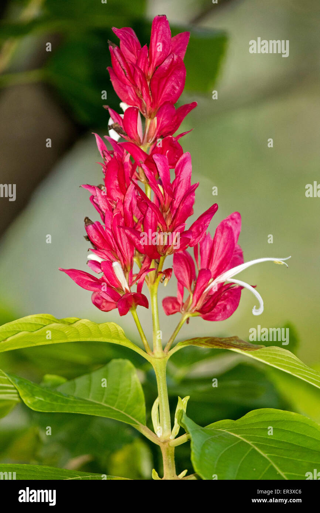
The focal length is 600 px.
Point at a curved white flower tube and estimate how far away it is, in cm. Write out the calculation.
Pixel: (244, 284)
Opposite edges: (204, 290), (288, 265)
Size in the image = √((288 - 204)² + (290 - 265)²) = 88 px
Physical size ≈ 5.1 cm
Distance from the camera = focal length × physical size / size in the image = 600 × 5.1 / 88 = 34.8 cm
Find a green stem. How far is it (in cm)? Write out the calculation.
Pixel: (164, 418)
Opposite edges: (159, 358), (170, 479)
Size in the image = √((170 - 159)² + (479 - 358)²) = 121 px
Physical size ≈ 6.7 cm
Distance from the camera = focal length × physical size / size in the image = 600 × 6.7 / 121 = 33.2 cm
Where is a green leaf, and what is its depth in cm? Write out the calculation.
Pixel: (92, 394)
Opposite edges: (19, 393), (143, 395)
Size in the image = √((143 - 19)² + (395 - 393)²) = 124 px
Physical size ≈ 7.9 cm
Distance from the camera = focal length × physical size / size in the image = 600 × 7.9 / 124 = 38.2 cm
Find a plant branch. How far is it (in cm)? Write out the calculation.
Pixel: (140, 331)
Opposite edges: (132, 308), (149, 354)
Size in the image = √((149 - 132)² + (354 - 308)²) = 49 px
Physical size ≈ 2.7 cm
Distance from the camera = focal length × physical size / size in the image = 600 × 2.7 / 49 = 33.1 cm
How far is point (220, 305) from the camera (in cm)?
35.5
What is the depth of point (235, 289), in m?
0.355
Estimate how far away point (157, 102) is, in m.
0.358
